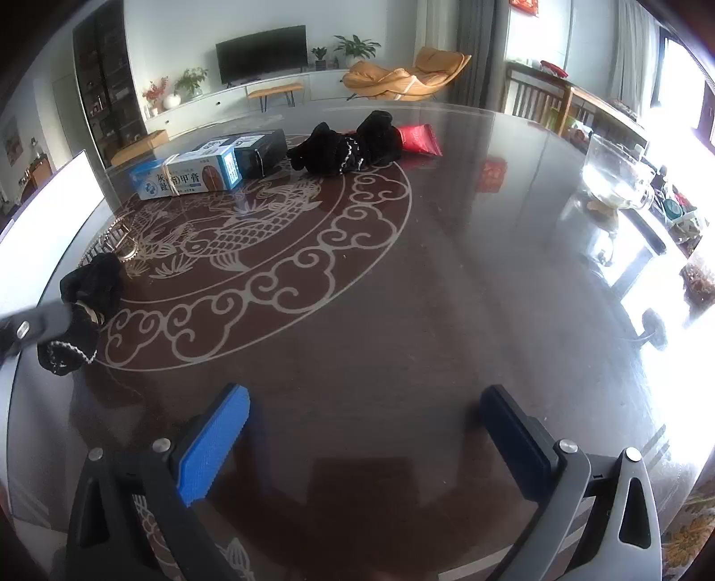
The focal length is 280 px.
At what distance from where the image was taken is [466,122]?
1.208 feet

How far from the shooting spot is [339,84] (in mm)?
1965

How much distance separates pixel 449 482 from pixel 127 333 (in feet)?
0.646

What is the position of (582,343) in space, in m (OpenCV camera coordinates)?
(0.131, 0.021, 0.123)

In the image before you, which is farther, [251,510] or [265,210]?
[265,210]

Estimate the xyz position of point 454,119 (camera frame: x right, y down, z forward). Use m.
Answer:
(0.160, -0.321, 0.374)

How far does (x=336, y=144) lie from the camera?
0.201m

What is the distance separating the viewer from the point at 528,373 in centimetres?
11.5

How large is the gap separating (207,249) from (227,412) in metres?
0.129

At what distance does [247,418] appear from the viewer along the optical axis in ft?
0.345

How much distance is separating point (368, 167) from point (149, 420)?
0.843ft

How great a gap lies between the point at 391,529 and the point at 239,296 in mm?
137

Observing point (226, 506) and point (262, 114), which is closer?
point (226, 506)

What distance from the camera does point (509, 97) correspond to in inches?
59.70

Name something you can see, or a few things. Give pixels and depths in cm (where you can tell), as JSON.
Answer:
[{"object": "red foil packet", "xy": [418, 139], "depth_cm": 24.3}, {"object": "clear glass bowl", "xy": [617, 174]}, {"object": "dark box", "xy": [262, 152], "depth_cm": 21.7}]

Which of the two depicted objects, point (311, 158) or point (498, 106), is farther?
point (498, 106)

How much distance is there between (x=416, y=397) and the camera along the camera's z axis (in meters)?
0.111

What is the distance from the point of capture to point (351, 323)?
0.134 metres
